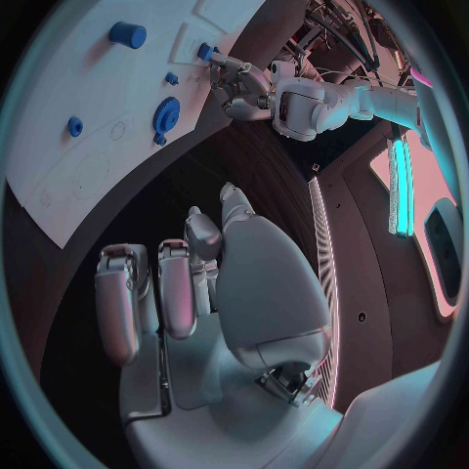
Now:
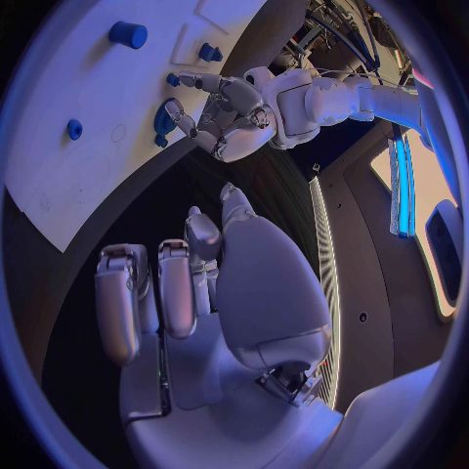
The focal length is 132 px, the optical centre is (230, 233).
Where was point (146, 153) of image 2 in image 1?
[145, 151]
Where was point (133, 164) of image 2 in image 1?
[132, 162]
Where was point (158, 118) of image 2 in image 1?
[157, 117]
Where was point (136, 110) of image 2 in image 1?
[135, 109]
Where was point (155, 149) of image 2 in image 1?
[154, 148]
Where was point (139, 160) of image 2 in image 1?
[138, 158]
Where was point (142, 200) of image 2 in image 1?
[141, 198]
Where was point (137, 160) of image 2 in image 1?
[136, 158]
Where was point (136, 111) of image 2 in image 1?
[135, 110]
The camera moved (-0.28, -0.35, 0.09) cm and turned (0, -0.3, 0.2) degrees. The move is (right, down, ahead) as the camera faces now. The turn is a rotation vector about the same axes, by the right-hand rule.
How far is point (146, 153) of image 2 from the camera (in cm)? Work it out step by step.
In image 1: (145, 151)
Lens distortion: too large to triangulate
Depth ≈ 20.7 cm
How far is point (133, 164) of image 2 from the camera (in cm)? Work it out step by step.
In image 1: (132, 162)
Lens distortion: too large to triangulate
Depth ≈ 19.0 cm
